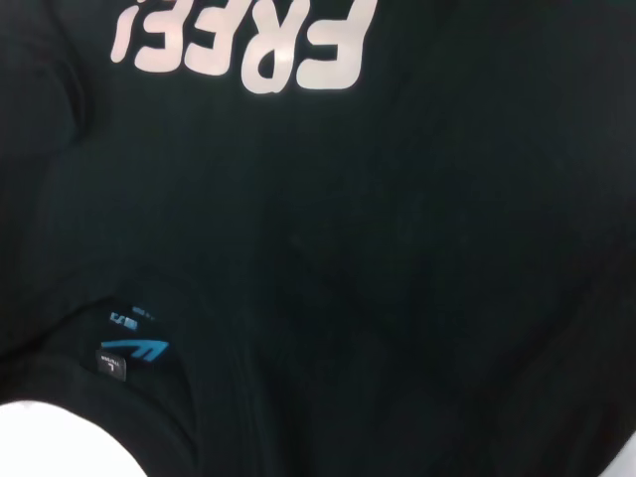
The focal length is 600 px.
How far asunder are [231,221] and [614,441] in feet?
0.60

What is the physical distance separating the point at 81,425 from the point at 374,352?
0.16 meters

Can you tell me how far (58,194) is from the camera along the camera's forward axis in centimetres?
35.9

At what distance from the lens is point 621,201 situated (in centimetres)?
20.4

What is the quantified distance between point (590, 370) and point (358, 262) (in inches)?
3.72

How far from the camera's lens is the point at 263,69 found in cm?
30.1

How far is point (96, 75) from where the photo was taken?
0.37m

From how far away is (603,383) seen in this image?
0.20 meters

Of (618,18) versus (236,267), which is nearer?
(618,18)

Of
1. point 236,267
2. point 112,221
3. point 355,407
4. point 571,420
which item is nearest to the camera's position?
point 571,420

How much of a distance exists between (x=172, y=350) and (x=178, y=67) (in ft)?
0.51

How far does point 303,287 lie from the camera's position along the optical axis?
25.8 cm

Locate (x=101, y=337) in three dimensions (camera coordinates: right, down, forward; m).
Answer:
(-0.113, 0.049, 0.309)

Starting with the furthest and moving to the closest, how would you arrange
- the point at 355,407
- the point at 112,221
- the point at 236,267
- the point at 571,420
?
the point at 112,221 > the point at 236,267 > the point at 355,407 > the point at 571,420

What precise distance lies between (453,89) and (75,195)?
22.6 cm

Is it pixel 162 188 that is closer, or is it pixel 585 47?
pixel 585 47

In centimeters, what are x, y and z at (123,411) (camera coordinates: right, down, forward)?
(-9.5, 8.2, 28.8)

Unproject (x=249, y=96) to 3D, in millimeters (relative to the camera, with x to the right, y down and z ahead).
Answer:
(-37, -72, 302)

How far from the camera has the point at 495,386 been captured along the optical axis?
0.21m

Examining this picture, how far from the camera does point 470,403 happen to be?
21.4 cm

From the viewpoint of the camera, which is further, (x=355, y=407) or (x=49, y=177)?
(x=49, y=177)

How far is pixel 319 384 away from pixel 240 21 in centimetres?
19.2

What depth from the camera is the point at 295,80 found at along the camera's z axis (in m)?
0.29
